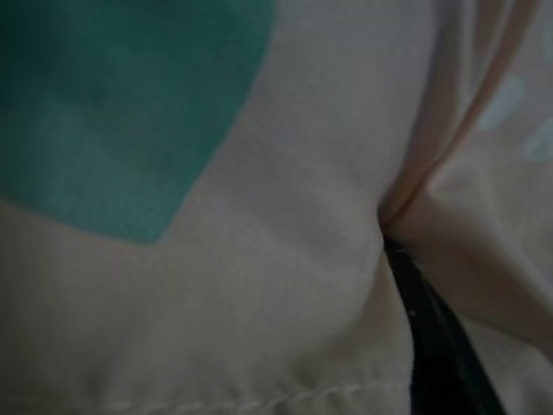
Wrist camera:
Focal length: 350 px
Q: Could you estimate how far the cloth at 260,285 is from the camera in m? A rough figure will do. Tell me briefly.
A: Along the camera's viewing axis, the cloth at 260,285 is 0.06 m out.
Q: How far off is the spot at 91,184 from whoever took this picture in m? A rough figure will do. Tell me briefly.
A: In this image, the depth of the spot at 91,184 is roughly 0.06 m.
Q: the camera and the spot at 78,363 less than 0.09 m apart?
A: Yep
